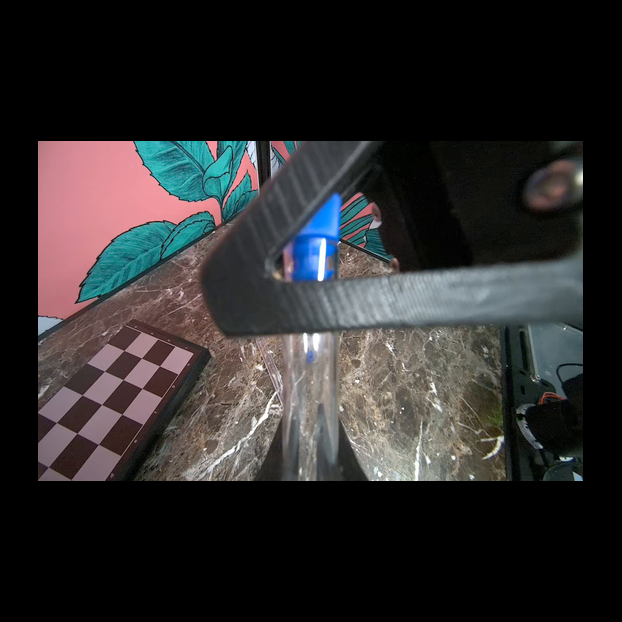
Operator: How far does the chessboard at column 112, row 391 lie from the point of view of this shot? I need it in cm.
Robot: About 25.8 centimetres from the camera.
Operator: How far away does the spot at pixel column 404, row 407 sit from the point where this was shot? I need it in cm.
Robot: Looks like 31.2 centimetres.
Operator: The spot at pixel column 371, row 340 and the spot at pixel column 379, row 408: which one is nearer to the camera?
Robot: It looks like the spot at pixel column 379, row 408 is nearer.
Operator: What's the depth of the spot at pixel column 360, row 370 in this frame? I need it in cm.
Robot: Somewhere near 34.0 centimetres.
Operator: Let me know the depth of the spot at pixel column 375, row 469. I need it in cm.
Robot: 26.2 centimetres or so.
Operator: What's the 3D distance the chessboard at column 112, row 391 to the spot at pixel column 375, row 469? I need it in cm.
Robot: About 37.2 centimetres apart.
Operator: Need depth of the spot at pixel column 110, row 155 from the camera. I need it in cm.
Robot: 32.8 centimetres.
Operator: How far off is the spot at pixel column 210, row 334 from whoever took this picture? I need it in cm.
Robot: 35.2 centimetres or so.
